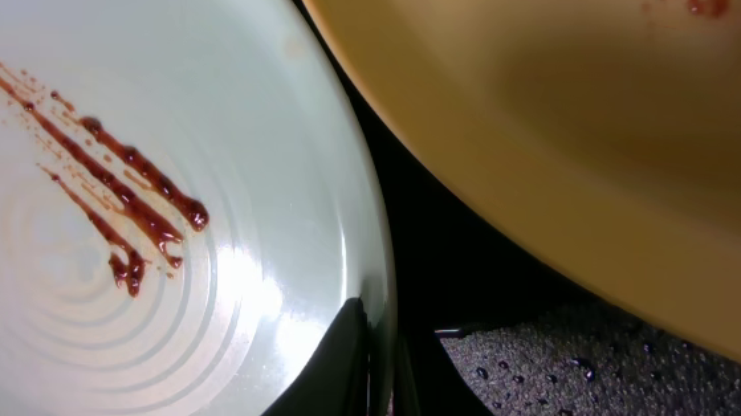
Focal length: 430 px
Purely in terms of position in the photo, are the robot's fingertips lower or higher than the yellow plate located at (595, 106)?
lower

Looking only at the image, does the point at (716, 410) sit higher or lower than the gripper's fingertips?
lower

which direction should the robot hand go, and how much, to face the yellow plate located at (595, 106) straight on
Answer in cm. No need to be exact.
right: 4 centimetres / up: 5 centimetres

